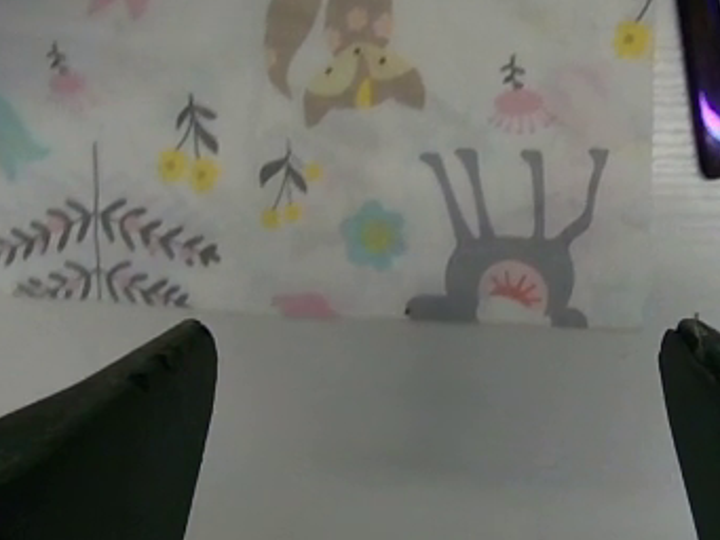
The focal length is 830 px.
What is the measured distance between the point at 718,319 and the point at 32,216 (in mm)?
286

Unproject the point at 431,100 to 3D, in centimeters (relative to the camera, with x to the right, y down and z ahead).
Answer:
(2.8, -6.6, 31.7)

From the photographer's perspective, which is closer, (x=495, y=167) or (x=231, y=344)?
(x=495, y=167)

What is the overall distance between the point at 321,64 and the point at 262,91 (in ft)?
0.089

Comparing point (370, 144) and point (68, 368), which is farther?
point (68, 368)

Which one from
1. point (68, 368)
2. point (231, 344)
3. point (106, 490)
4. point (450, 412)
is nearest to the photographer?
point (106, 490)

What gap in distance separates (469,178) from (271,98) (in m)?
0.087

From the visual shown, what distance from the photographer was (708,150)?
289 mm

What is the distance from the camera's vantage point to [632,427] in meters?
0.310

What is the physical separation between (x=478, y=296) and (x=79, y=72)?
192 millimetres

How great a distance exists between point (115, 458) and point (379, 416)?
0.774 ft

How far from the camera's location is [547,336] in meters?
0.315

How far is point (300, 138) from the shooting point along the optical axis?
0.334m

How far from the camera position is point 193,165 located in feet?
1.142

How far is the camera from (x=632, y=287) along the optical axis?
0.997 ft

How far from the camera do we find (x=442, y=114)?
1.038ft

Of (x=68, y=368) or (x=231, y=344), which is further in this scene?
(x=68, y=368)

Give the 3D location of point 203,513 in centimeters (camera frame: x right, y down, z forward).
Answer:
(-6.5, 10.2, 36.6)

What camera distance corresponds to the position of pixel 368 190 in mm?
328

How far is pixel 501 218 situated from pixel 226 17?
0.450 ft

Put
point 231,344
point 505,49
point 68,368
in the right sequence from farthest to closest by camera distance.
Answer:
point 68,368 > point 231,344 > point 505,49

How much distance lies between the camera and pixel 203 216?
1.147 feet

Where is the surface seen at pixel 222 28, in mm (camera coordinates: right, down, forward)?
(-55, -98, 337)
